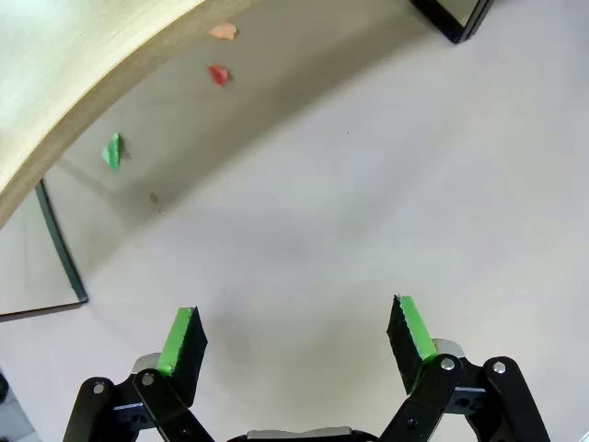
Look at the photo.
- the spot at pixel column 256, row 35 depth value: 25.1 cm
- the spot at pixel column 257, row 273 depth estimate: 23.9 cm
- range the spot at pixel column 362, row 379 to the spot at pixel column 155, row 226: 19.8 cm
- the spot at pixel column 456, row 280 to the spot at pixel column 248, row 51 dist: 24.4 cm
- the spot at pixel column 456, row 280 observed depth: 22.2 cm
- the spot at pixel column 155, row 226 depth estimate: 25.0 cm
